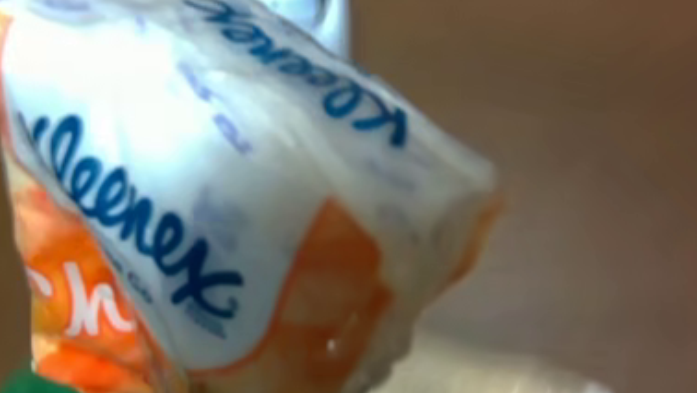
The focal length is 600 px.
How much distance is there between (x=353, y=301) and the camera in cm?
6.7

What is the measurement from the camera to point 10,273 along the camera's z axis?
16.07 inches

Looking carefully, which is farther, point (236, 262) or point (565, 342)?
point (565, 342)

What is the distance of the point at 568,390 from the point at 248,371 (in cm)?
35.8

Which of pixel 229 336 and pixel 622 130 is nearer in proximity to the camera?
pixel 229 336

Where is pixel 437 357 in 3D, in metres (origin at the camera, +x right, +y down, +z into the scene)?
(0.052, 0.096, 0.367)

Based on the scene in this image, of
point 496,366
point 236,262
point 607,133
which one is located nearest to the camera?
point 236,262

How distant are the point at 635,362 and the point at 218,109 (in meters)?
0.383

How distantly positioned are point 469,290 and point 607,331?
8.3 cm

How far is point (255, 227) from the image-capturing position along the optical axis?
6.4 cm

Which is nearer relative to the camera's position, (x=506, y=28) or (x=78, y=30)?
(x=78, y=30)

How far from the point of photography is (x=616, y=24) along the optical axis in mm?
463

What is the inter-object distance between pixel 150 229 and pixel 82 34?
0.089 ft

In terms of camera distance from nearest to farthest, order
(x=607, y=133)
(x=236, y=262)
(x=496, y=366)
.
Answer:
(x=236, y=262)
(x=496, y=366)
(x=607, y=133)

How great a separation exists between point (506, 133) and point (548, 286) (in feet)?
0.355

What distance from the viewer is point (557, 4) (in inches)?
18.53

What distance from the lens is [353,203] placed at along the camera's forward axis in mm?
66

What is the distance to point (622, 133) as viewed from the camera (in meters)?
0.435

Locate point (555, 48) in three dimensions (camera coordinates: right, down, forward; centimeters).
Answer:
(14.3, -10.4, 45.9)

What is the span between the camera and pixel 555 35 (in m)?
0.462

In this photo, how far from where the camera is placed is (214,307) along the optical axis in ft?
0.209

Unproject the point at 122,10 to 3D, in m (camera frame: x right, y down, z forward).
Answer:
(-0.030, -0.024, 0.076)

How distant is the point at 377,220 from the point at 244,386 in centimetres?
2.4
